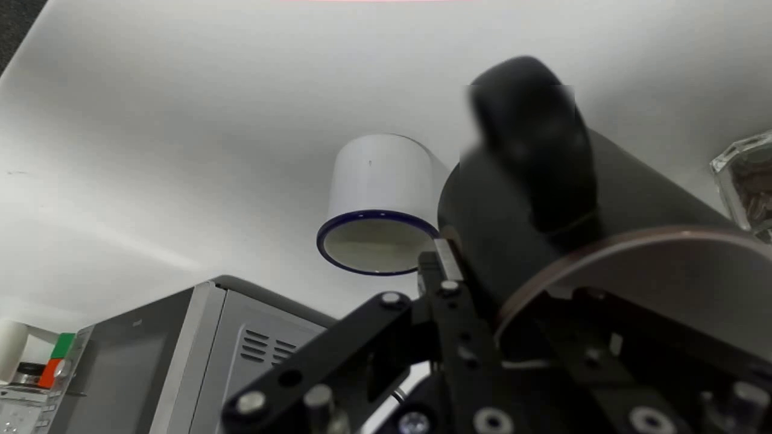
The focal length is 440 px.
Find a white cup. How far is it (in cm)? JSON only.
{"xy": [383, 175], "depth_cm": 29.7}
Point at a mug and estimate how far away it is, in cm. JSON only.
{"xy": [639, 186], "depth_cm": 13.3}
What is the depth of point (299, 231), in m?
0.435
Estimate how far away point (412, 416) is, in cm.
8.5
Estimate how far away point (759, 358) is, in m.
0.097
